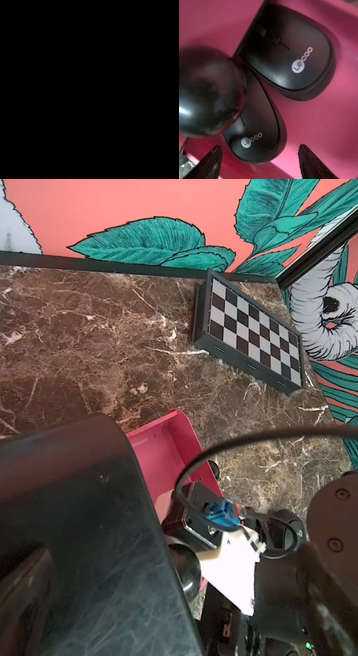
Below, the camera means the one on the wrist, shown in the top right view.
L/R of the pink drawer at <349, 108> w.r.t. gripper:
right
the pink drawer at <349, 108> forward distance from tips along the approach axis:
29 millimetres
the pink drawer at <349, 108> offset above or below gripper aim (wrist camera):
up 23 millimetres
